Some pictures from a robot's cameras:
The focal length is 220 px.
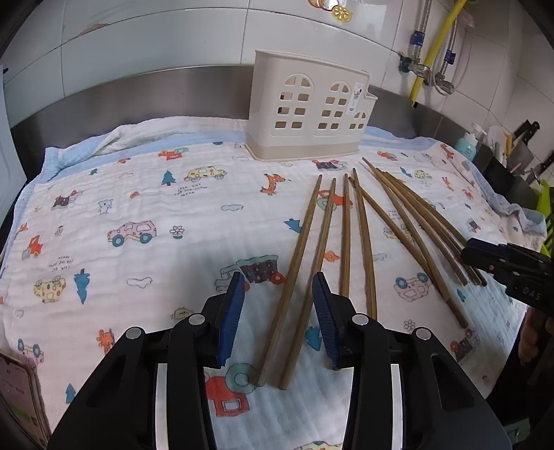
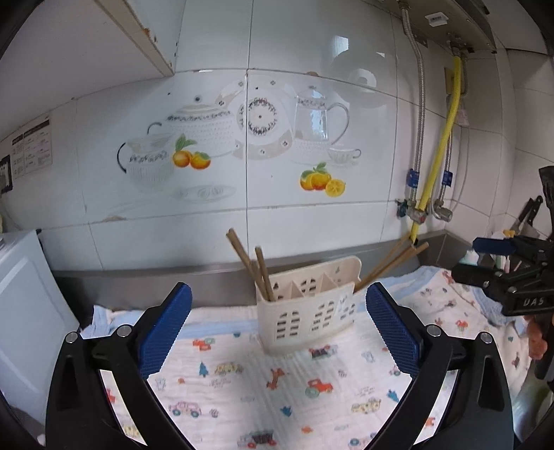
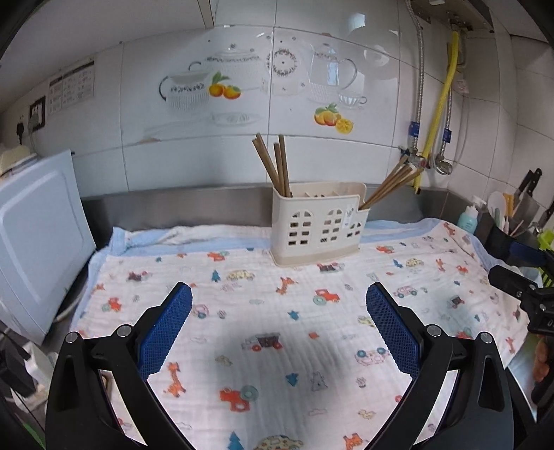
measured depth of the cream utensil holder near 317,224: 37.8 centimeters
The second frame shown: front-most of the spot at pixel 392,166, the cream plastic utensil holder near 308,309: the cream plastic utensil holder near 308,309
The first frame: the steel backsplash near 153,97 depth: 25.7 centimeters
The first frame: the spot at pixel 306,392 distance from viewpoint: 10.8 centimeters
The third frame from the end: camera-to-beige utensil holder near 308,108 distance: 24.0 centimeters
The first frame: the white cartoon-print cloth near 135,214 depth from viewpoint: 18.6 centimeters
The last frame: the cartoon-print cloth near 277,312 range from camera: 31.3 centimeters
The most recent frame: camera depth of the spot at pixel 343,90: 40.7 centimeters
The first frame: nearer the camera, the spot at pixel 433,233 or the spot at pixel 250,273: the spot at pixel 250,273
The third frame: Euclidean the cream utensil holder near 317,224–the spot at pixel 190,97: 35.5 centimeters
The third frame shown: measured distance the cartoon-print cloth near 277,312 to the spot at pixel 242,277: 9.8 centimeters
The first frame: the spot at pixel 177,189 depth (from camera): 21.8 centimeters
